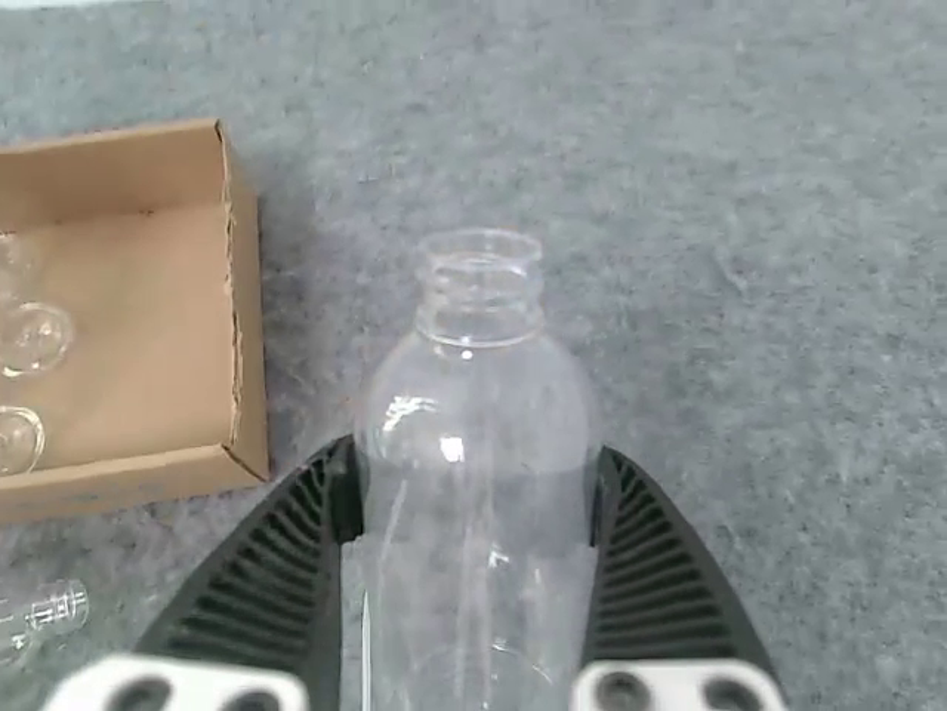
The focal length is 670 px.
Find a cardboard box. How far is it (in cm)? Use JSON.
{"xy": [136, 218], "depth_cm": 33.9}
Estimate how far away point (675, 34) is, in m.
0.37
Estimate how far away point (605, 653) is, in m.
0.08
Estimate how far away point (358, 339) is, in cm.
30.7
